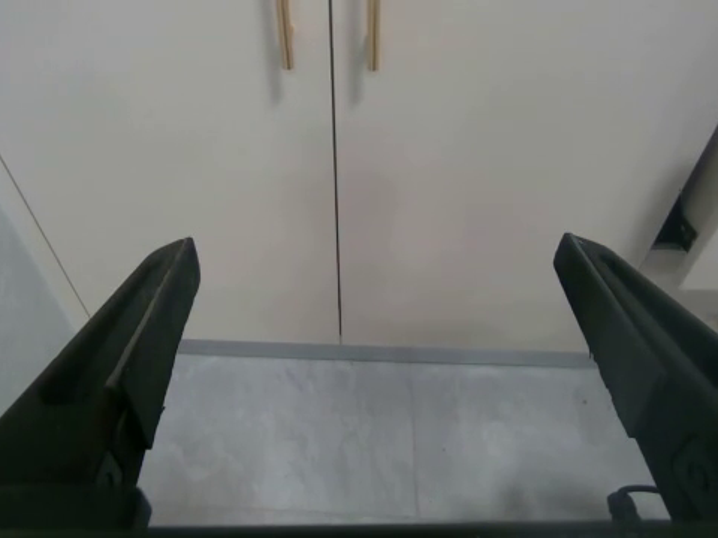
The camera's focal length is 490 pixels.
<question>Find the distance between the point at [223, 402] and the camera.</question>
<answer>The point at [223, 402] sits about 87.6 cm away.</answer>
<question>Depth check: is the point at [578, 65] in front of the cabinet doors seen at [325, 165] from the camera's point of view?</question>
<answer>yes</answer>
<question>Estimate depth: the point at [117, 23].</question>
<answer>I'd say 47.7 cm.</answer>
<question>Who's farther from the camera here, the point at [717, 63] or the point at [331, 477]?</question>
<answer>The point at [331, 477] lies farther out.</answer>
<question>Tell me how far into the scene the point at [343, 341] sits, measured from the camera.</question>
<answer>Approximately 82.4 cm.</answer>
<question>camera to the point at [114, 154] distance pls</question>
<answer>The point at [114, 154] sits about 58.1 cm away.</answer>
